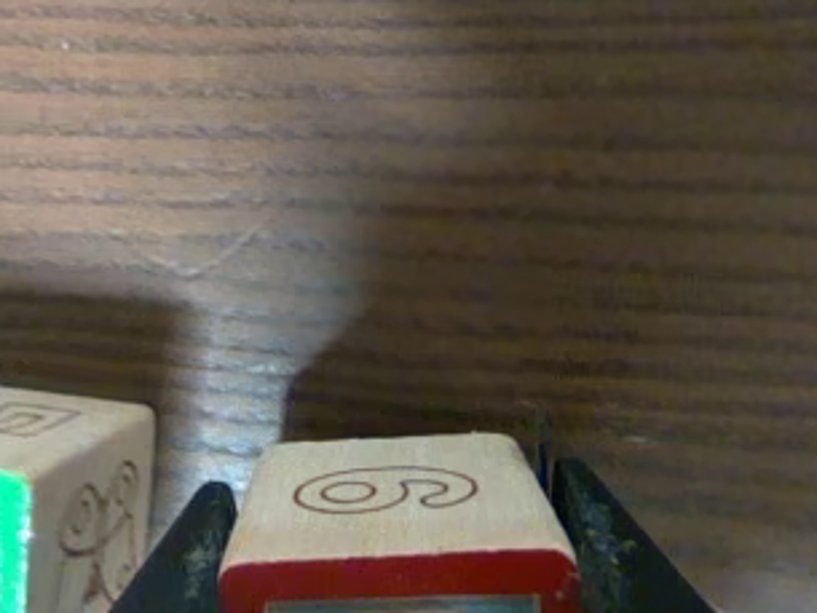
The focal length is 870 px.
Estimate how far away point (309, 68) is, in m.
0.109
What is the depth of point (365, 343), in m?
0.108
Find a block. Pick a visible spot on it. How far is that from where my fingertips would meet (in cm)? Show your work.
Where the fingertips would meet: at (370, 556), depth ≈ 9.5 cm
Block: at (400, 563), depth ≈ 7.2 cm
Forward = object depth − fingertip depth = 7.2 − 9.5 = -2.3 cm
Right of the fingertips ≈ 0.3 cm
Down from the fingertips ≈ -0.8 cm
Straight-line distance = √(forward² + right² + down²) = √((-2.3)² + 0.3² + (-0.8)²) = 2.5 cm
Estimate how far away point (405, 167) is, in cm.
10.7
